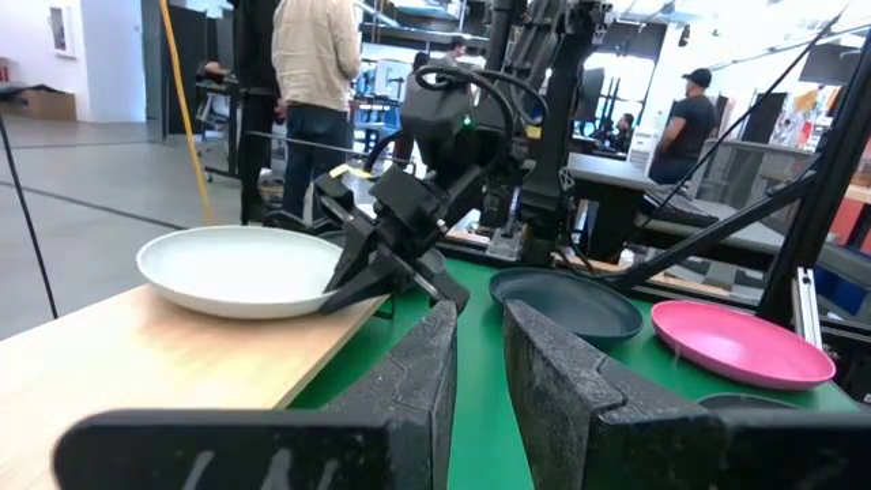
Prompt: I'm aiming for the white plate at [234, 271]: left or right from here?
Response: Left

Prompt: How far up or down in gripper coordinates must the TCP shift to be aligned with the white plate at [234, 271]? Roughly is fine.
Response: Down 13 cm

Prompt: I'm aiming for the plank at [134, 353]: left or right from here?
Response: Left

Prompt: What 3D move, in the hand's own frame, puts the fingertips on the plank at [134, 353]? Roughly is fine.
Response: Left 24 cm, then down 13 cm, then forward 19 cm

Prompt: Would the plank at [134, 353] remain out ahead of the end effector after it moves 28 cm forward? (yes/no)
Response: No

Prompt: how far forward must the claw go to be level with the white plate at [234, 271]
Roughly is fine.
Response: 33 cm

